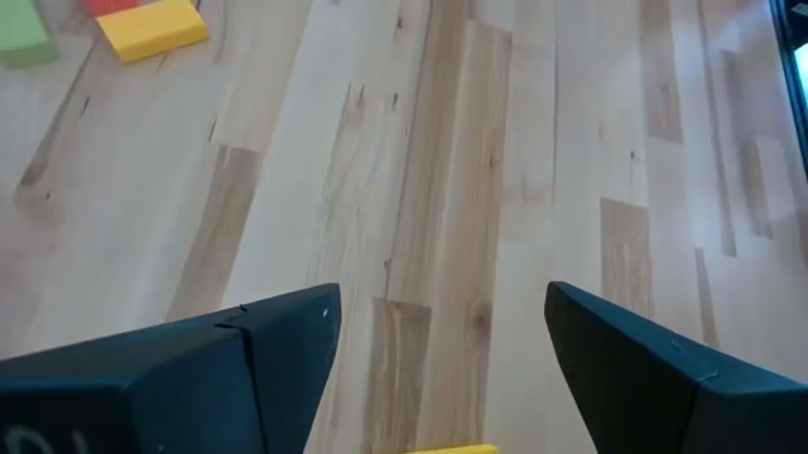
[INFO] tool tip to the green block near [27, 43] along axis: 184 mm.
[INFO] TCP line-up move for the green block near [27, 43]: Left: 251 mm, then up: 79 mm.
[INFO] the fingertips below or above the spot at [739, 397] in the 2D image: Above.
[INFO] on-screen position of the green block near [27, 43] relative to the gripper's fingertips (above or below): Above.
